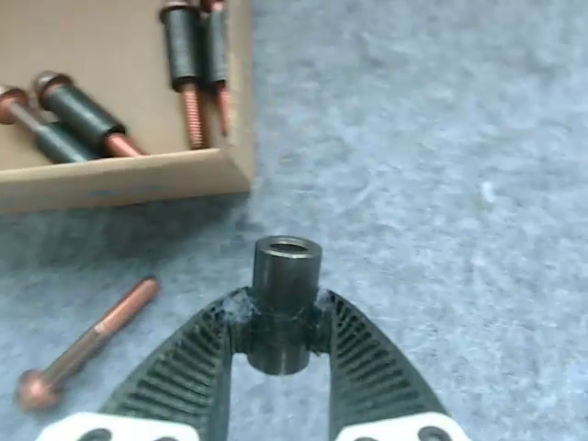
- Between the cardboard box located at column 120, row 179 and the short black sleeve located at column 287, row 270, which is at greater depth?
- The cardboard box
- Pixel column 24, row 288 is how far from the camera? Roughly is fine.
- 20 centimetres
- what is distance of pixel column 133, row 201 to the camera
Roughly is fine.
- 20 centimetres
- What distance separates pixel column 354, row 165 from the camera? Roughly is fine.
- 19 centimetres
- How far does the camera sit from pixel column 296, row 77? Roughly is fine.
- 20 centimetres
